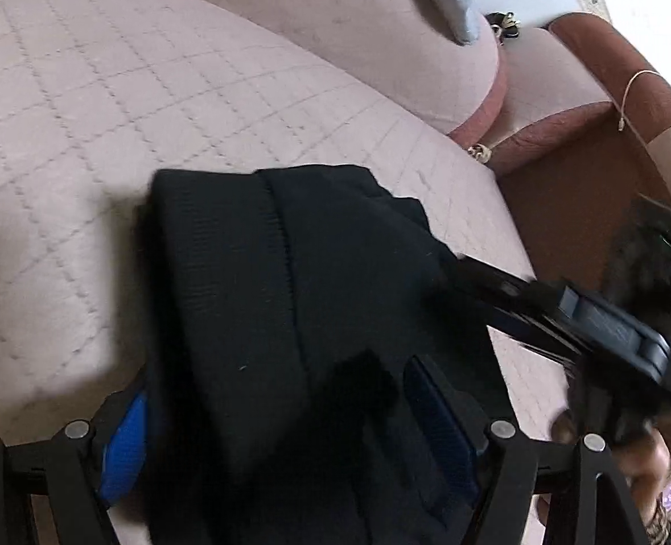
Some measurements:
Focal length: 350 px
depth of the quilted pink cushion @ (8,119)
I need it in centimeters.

8.9 centimeters

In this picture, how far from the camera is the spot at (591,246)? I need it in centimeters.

54.9 centimeters

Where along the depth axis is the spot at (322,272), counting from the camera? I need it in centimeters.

11.2 centimeters

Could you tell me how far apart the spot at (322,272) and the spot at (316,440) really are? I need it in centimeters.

5.2 centimeters

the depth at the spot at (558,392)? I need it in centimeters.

42.6 centimeters

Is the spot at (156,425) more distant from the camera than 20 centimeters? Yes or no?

no

